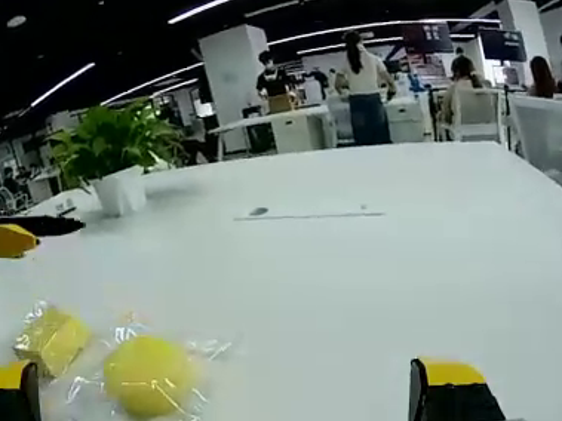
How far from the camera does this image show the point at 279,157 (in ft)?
3.679

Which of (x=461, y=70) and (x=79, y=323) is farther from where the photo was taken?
(x=461, y=70)

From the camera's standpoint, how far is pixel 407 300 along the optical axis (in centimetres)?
31.3

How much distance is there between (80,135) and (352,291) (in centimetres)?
76.3

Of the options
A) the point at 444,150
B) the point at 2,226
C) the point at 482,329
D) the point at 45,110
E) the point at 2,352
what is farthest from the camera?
the point at 45,110

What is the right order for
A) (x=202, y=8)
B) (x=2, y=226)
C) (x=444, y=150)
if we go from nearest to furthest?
(x=2, y=226), (x=444, y=150), (x=202, y=8)

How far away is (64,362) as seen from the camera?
0.260m

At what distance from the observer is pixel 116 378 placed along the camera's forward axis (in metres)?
0.209

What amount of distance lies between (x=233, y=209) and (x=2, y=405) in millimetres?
634

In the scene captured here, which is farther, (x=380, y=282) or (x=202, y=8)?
(x=202, y=8)

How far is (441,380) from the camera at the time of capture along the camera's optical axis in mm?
80

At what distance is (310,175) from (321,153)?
0.281 metres

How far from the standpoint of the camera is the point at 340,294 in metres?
0.347

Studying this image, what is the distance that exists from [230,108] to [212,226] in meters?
5.377

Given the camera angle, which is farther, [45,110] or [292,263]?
[45,110]

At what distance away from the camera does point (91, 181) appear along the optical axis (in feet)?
2.473

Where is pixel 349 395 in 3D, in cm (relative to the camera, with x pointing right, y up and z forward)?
(6.1, -14.6, 21.7)

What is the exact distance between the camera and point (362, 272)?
38.1 cm

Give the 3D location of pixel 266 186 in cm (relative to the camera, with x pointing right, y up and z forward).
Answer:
(-3.8, 6.4, 81.5)

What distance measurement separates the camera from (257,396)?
0.751 feet

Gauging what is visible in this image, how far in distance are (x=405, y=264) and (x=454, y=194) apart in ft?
0.901

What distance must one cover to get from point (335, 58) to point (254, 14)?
79.11 inches

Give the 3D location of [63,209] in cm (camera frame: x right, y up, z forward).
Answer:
(-88.0, 1.4, 104.9)
